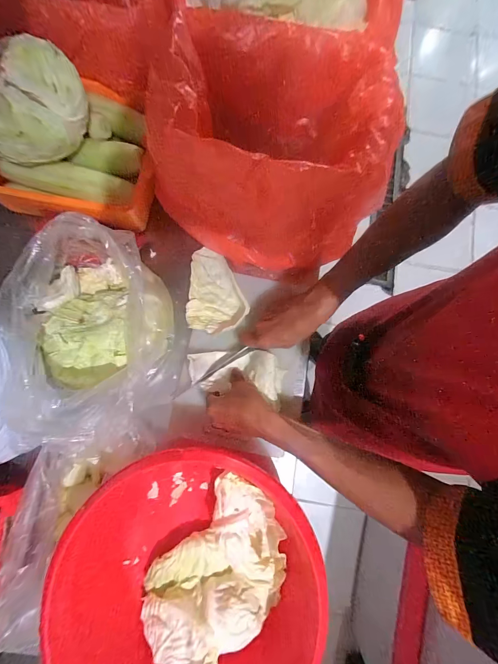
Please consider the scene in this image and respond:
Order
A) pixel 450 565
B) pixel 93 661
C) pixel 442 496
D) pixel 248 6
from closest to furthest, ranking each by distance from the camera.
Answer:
pixel 450 565 → pixel 442 496 → pixel 93 661 → pixel 248 6

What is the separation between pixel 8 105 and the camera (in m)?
0.369

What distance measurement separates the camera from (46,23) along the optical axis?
16.83 inches

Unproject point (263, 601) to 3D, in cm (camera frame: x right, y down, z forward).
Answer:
(1.9, 36.2, 37.0)

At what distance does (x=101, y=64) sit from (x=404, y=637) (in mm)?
1504

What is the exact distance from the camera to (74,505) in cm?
41.8

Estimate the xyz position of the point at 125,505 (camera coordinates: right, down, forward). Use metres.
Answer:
(-0.186, 0.262, 0.414)

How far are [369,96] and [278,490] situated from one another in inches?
20.12

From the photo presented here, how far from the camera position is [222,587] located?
0.377 m

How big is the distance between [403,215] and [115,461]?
52.1cm

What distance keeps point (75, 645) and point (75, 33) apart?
82.3cm

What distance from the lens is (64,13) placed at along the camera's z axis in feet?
1.339

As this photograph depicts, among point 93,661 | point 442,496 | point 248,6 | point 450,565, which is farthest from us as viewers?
point 248,6

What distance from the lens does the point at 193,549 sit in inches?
15.29

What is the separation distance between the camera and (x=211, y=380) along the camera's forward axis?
461mm

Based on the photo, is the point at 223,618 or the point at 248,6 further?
the point at 248,6

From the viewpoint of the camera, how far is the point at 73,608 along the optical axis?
0.341 m

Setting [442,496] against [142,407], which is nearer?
[442,496]

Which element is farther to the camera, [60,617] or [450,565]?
[60,617]

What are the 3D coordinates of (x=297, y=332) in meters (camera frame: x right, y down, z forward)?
(0.070, 0.002, 0.417)

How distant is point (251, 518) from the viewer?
424mm

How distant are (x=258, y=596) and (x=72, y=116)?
2.305 ft

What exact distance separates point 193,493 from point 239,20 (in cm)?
67.6
